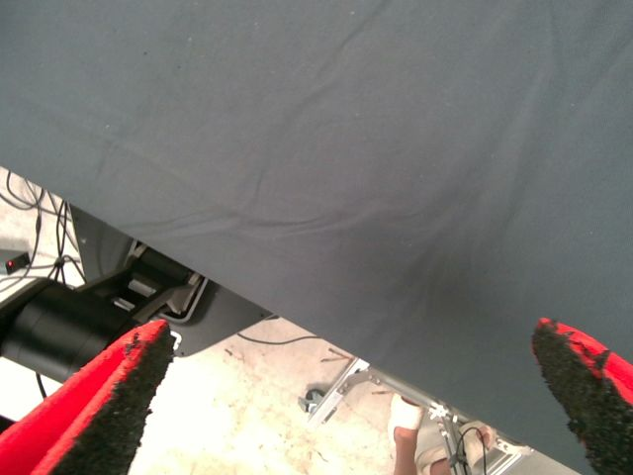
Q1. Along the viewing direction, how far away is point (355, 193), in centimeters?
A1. roughly 29.9cm

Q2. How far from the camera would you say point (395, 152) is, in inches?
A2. roughly 11.2in

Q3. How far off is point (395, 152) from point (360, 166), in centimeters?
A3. roughly 2.8cm

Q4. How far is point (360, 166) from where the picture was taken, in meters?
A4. roughly 0.291m

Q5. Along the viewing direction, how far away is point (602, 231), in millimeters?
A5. roughly 293mm

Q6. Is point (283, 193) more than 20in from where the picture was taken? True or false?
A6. false

